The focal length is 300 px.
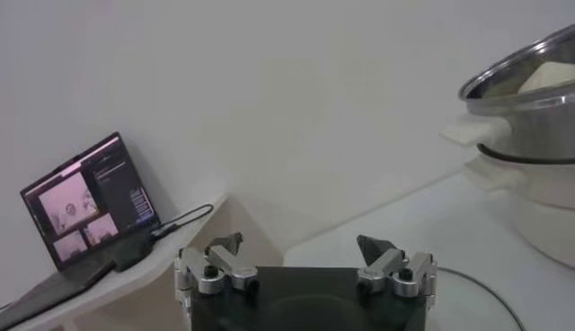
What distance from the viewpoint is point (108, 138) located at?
28.19 inches

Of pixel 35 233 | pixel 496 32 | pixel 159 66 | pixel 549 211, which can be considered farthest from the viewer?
pixel 35 233

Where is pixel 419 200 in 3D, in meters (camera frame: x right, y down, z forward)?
(0.282, 0.072, 0.638)

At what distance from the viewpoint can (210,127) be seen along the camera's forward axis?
0.699 meters

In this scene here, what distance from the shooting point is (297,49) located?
2.080 feet

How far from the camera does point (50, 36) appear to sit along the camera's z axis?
696 mm

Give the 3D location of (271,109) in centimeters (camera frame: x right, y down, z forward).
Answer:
(-3.9, -13.0, 67.2)

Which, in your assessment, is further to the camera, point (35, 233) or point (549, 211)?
point (35, 233)

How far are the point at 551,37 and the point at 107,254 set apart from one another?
85.4cm

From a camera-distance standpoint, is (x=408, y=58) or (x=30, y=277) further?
(x=30, y=277)

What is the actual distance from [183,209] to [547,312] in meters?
0.704

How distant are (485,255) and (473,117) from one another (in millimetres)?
207

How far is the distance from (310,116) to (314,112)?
1.1 centimetres

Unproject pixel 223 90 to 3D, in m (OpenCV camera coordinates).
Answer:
(-0.150, -0.175, 0.675)

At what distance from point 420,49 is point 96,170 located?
800mm

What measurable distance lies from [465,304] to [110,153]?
30.49 inches

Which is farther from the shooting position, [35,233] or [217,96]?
[35,233]

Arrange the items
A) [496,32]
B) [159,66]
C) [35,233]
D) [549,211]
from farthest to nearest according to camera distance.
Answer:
[35,233], [159,66], [496,32], [549,211]

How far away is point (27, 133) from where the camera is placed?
2.498 ft

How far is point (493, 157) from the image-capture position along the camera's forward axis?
33.8 centimetres

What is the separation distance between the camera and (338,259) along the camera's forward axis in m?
0.590

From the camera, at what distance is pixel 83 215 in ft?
2.458

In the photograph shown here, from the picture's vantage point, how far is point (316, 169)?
0.692 m
